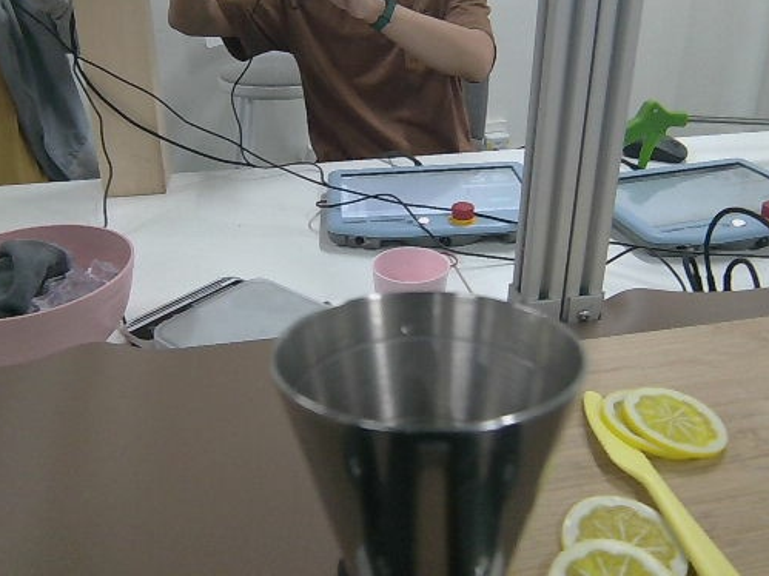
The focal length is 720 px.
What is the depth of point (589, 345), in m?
0.499
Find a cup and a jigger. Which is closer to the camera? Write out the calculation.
Cup: at (406, 268), depth: about 71.9 cm
Jigger: at (430, 487), depth: about 18.2 cm
Comparison: 18.2 < 71.9
Closer: jigger
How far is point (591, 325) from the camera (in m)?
0.540
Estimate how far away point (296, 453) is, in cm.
43.1
